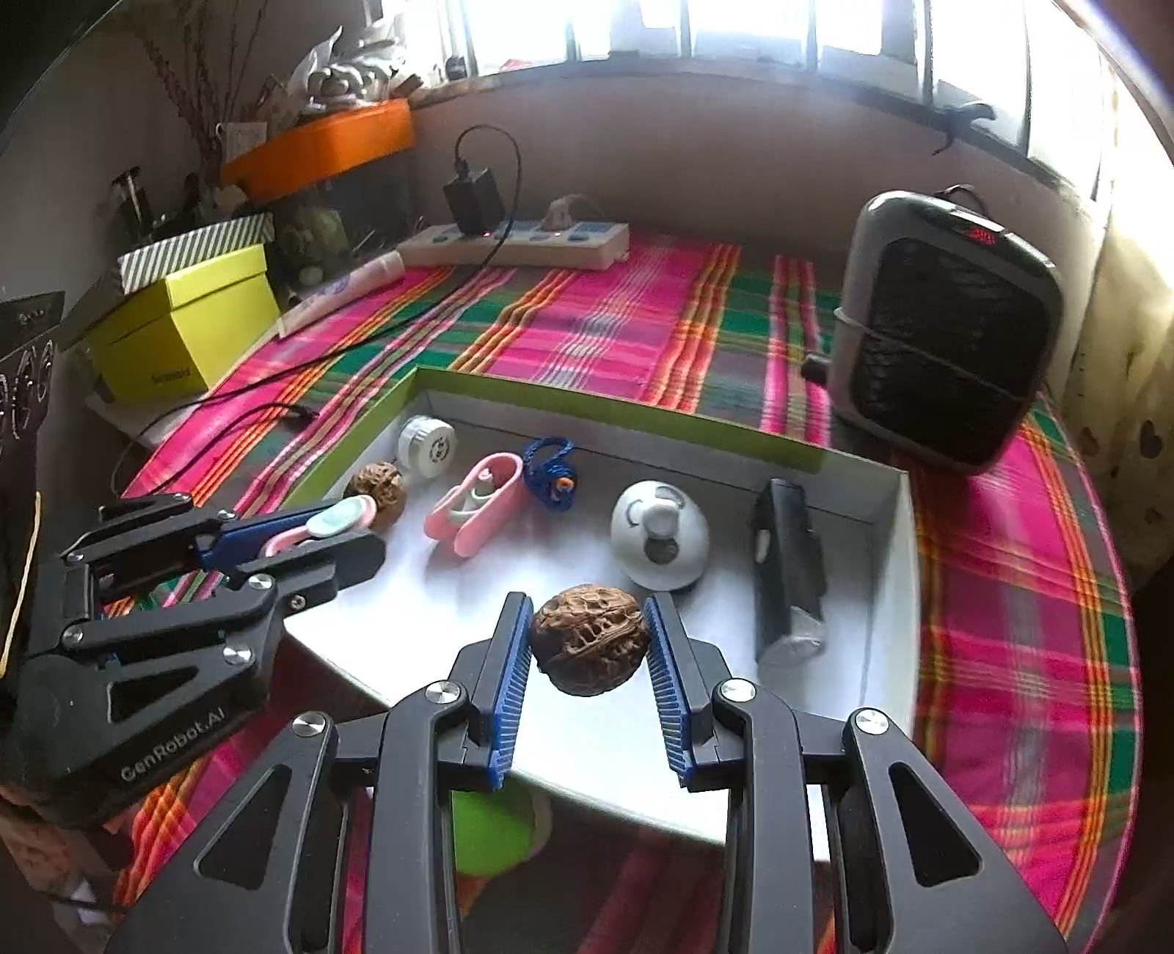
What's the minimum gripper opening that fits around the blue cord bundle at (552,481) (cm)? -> Something like 2.2 cm.
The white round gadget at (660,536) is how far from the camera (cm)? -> 15.9 cm from the camera.
